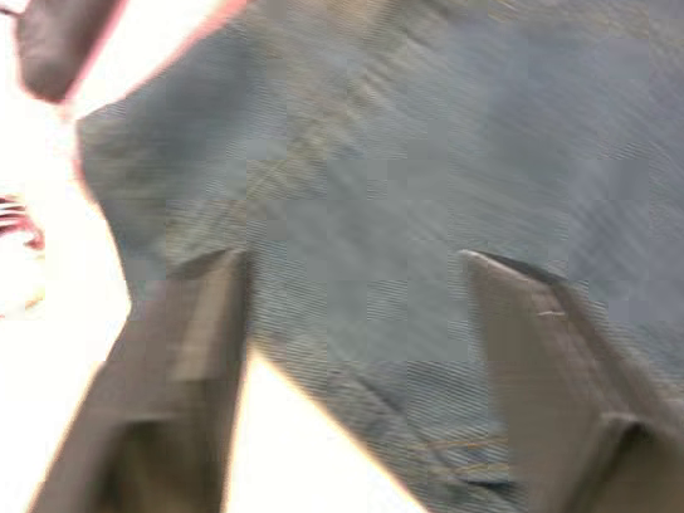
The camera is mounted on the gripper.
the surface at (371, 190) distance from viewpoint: 7.1 in
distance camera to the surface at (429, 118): 7.1 in
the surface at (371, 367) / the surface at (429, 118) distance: 3.6 in
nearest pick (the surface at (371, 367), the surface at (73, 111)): The surface at (371, 367)
